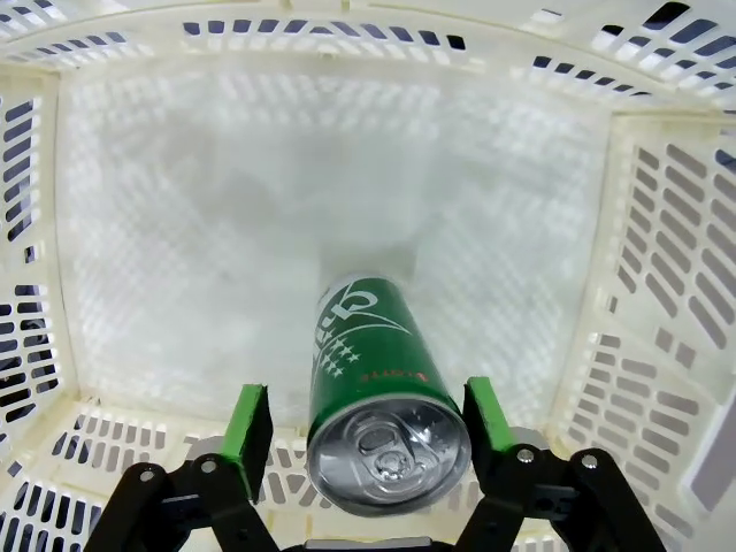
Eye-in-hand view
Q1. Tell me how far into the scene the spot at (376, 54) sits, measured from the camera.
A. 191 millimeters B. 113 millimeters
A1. A

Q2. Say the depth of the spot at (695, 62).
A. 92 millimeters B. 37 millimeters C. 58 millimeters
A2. A

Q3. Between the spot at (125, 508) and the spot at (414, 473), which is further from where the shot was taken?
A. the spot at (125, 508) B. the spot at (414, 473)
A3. B

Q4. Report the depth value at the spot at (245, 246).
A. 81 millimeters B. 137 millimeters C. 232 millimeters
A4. C

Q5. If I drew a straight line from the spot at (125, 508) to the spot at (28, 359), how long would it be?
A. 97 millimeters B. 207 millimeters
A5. B

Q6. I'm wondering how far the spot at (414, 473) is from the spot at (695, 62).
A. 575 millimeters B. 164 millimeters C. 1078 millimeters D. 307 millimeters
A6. B

